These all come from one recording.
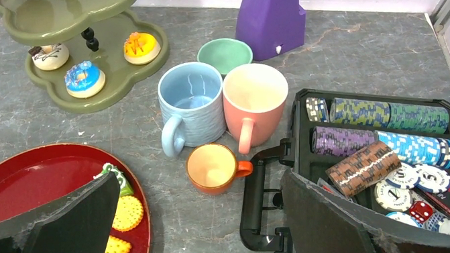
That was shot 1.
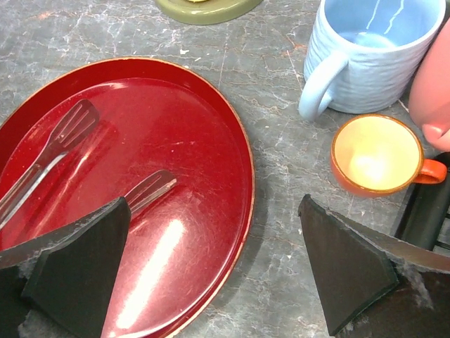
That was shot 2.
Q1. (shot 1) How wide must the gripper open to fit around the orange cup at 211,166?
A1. 6.6 cm

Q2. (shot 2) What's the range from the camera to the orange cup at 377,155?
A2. 23.1 cm

